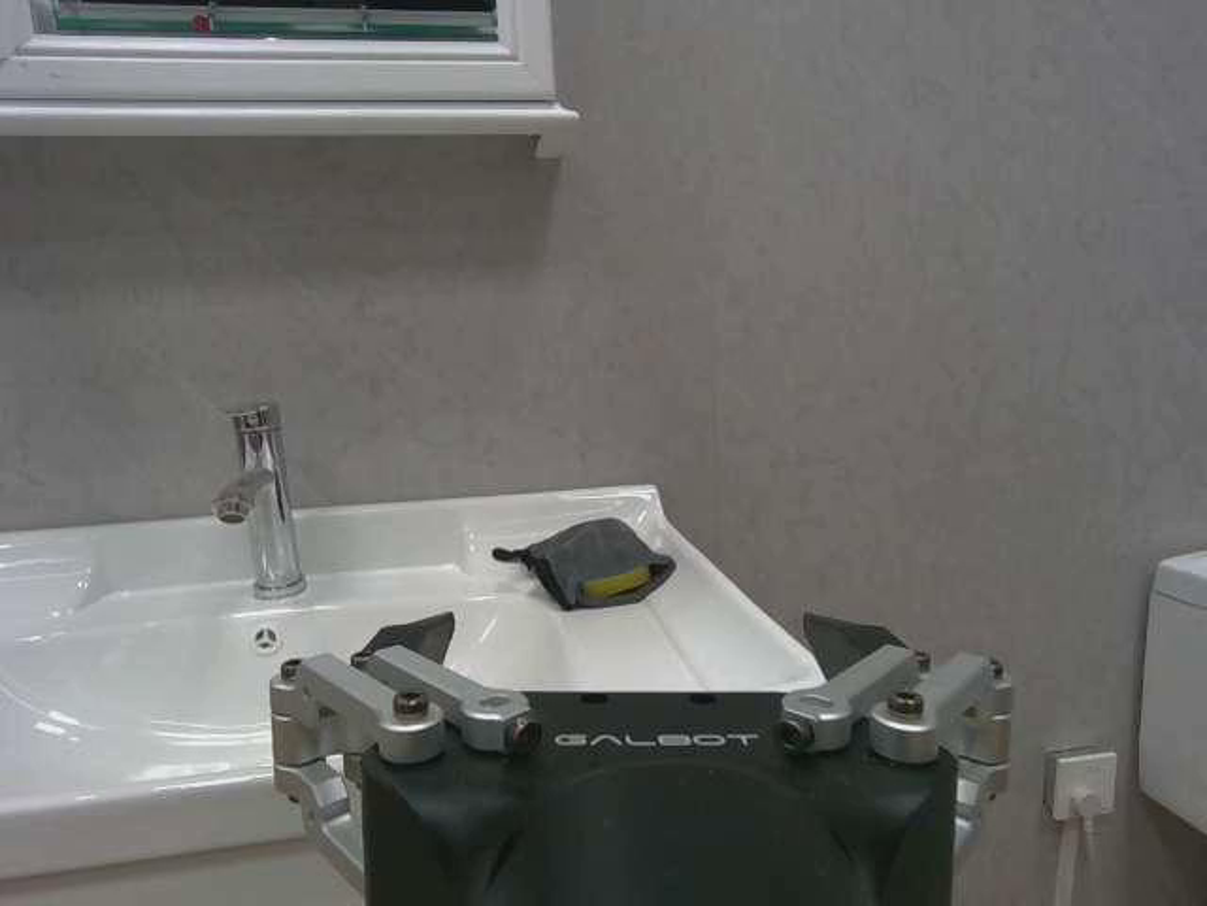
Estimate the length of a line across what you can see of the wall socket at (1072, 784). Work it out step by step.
Actual span ≈ 9.0 cm
Edge pixels: (1045, 784), (1115, 784)
Apparent span = 1115 - 1045 = 70 px
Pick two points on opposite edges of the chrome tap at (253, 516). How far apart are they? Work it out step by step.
Actual span ≈ 18.9 cm
Edge pixels: (238, 409), (266, 597)
Apparent span = √((266 - 238)² + (597 - 409)²) = 190 px
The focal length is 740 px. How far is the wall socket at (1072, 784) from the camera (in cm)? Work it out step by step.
Distance = focal length · actual span / apparent span = 740 · 9.0 / 70 = 95.1 cm
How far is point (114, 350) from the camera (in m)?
0.746
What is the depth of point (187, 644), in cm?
67.6
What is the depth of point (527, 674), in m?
0.618
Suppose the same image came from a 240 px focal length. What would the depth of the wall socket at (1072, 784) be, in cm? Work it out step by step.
Distance = focal length · actual span / apparent span = 240 · 9.0 / 70 = 30.9 cm
